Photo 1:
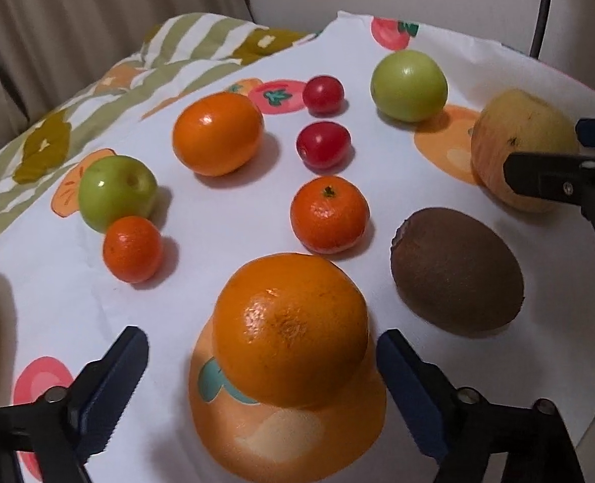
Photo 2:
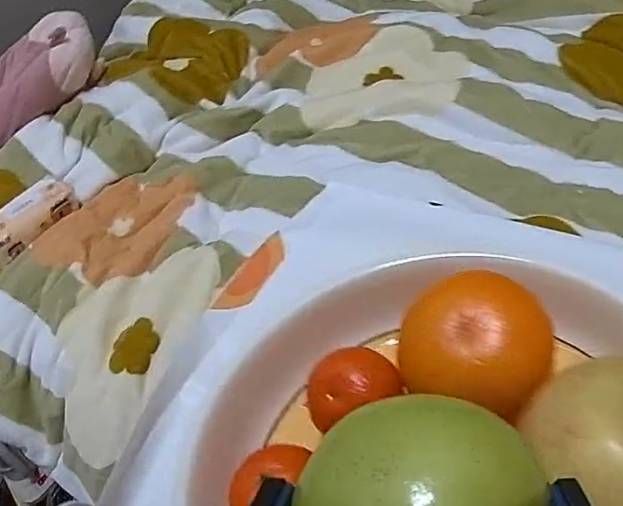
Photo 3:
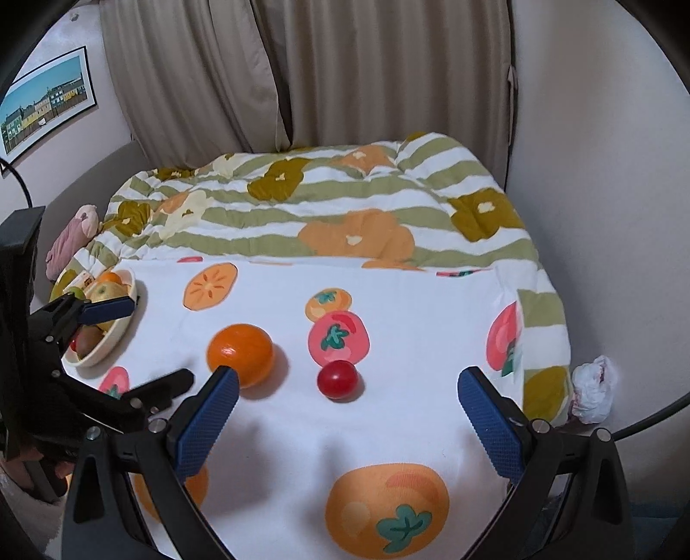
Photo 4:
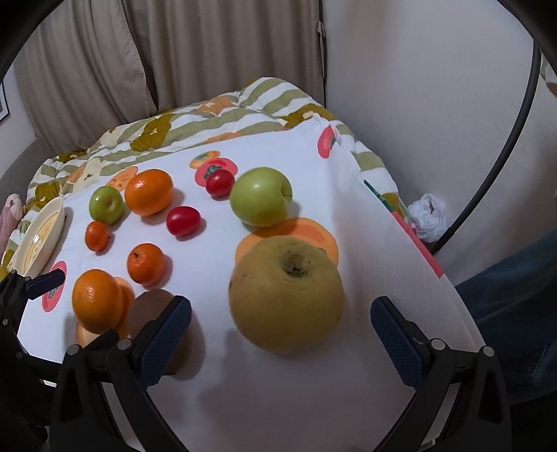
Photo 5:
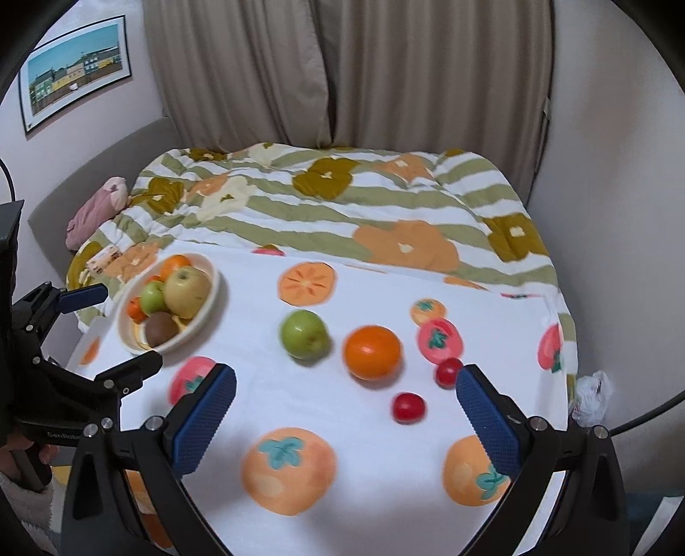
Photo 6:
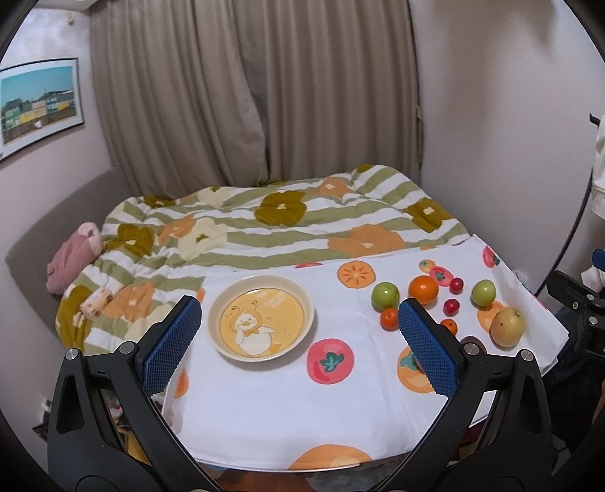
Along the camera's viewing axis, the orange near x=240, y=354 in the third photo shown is 195 mm out.
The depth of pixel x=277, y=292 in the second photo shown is 279 mm.
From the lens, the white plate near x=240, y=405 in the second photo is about 207 mm away.
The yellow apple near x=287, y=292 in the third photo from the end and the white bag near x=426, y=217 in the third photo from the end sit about 619 mm from each other.
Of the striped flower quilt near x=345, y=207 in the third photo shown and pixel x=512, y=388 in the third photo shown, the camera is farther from the striped flower quilt near x=345, y=207 in the third photo shown.
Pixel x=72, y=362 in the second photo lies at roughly 575 mm from the camera.
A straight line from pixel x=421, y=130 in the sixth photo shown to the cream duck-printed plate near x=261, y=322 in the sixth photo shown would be 1480 mm long.
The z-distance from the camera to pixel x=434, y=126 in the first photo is 202 mm.
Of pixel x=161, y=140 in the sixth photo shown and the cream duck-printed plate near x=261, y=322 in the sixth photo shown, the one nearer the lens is the cream duck-printed plate near x=261, y=322 in the sixth photo shown.
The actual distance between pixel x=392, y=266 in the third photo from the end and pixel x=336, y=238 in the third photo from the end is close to 77 mm.
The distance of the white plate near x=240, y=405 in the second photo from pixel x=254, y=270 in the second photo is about 100 mm.
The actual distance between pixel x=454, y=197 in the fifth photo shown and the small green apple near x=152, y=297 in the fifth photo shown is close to 845 mm.
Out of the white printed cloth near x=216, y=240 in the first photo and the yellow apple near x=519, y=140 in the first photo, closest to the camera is the yellow apple.
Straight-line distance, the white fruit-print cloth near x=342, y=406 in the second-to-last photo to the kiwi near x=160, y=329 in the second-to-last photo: 247 mm.
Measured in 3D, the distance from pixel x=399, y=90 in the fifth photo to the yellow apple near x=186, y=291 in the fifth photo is 1211 mm.
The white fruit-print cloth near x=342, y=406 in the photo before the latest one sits 255 mm from the camera.
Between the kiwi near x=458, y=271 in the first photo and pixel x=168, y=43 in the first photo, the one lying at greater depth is pixel x=168, y=43 in the first photo.
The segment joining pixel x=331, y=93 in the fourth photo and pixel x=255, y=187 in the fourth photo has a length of 1241 mm.
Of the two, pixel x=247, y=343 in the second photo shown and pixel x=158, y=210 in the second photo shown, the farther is pixel x=158, y=210 in the second photo shown.
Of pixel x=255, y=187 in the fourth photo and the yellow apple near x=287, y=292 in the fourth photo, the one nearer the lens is the yellow apple near x=287, y=292 in the fourth photo.
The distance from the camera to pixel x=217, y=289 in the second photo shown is 592 mm.
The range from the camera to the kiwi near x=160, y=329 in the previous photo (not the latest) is 278 mm.
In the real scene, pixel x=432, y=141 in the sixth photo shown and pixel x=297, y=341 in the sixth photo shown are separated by 1417 mm, point to point.
